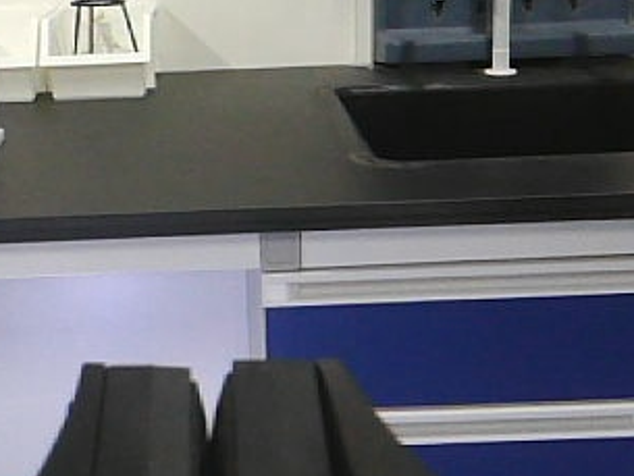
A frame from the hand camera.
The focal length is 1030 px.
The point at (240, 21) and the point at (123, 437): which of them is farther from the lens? That would be the point at (240, 21).
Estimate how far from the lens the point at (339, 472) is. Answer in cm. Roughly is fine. 10 cm.
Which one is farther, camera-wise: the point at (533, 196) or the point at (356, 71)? The point at (356, 71) is farther.
